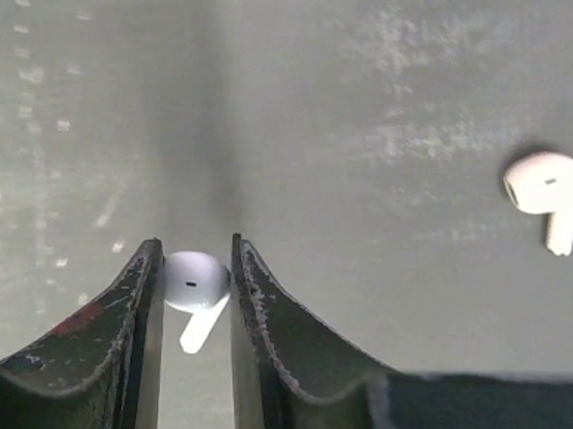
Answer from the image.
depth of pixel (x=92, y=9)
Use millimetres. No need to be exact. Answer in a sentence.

The camera is 145 millimetres from pixel (x=92, y=9).

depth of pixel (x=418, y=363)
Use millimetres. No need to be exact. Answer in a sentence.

The camera is 190 millimetres from pixel (x=418, y=363).

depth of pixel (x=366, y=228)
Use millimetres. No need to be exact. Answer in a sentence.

The camera is 172 millimetres from pixel (x=366, y=228).

